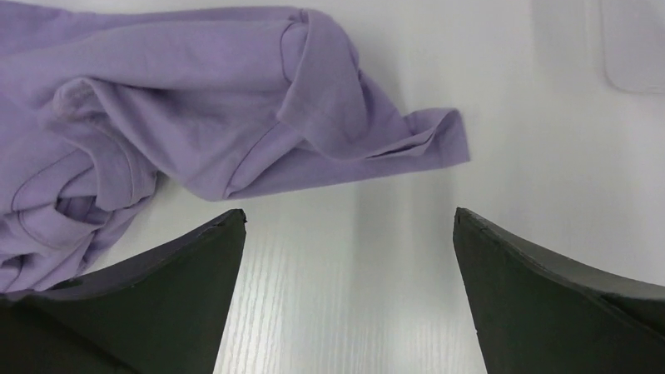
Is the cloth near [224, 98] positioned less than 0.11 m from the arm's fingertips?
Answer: No
